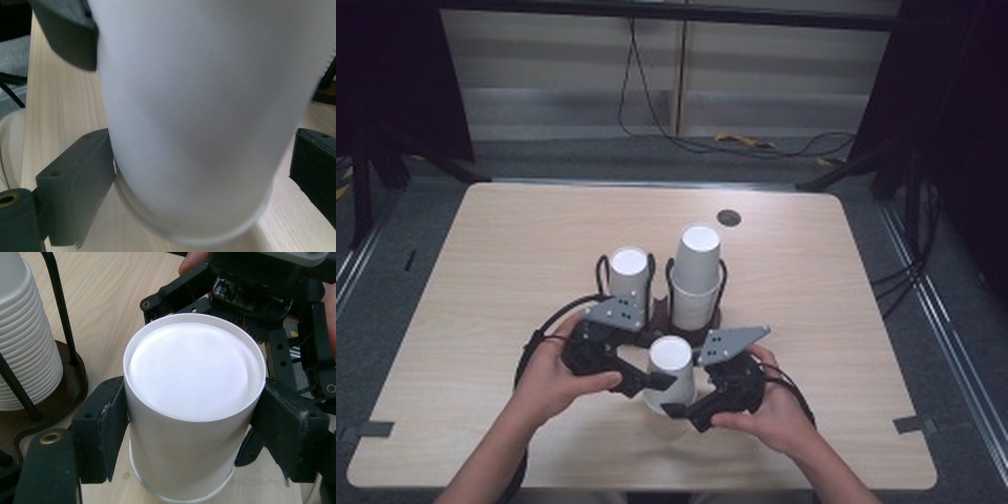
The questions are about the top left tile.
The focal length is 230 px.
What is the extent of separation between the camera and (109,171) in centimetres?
8.2

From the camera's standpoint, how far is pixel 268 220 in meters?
0.132

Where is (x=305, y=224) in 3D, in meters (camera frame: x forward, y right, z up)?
(0.127, 0.080, -0.057)

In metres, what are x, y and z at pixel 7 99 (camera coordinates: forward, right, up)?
(1.083, -0.729, 0.122)

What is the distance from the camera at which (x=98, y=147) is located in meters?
0.076

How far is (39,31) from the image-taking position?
292mm

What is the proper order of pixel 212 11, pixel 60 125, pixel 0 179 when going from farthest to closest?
pixel 0 179, pixel 60 125, pixel 212 11

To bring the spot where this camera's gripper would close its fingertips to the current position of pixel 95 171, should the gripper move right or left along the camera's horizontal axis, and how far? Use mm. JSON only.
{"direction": "left", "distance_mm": 39}

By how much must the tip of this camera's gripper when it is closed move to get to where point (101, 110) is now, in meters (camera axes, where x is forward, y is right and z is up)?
(0.089, -0.073, 0.019)

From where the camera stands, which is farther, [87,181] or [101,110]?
[101,110]

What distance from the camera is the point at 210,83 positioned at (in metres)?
0.044

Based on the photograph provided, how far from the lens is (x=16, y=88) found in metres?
1.105

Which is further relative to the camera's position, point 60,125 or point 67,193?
point 60,125

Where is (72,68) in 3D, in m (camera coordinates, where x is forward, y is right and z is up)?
(0.240, -0.098, 0.059)

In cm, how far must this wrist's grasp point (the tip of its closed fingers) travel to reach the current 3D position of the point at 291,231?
7.9

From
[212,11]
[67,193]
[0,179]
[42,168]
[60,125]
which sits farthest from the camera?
[0,179]

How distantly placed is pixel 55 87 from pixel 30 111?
0.032m

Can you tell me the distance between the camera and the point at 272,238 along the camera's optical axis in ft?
0.413

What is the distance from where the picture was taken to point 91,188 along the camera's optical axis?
0.236 feet

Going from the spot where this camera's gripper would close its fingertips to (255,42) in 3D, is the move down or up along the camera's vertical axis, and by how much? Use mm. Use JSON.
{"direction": "up", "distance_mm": 22}

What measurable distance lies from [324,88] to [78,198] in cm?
18.2

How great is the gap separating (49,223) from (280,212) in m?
0.125

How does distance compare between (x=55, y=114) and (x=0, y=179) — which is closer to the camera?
(x=55, y=114)

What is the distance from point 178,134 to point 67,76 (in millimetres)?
215

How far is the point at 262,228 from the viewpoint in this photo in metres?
0.130

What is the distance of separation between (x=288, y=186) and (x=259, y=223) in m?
0.031
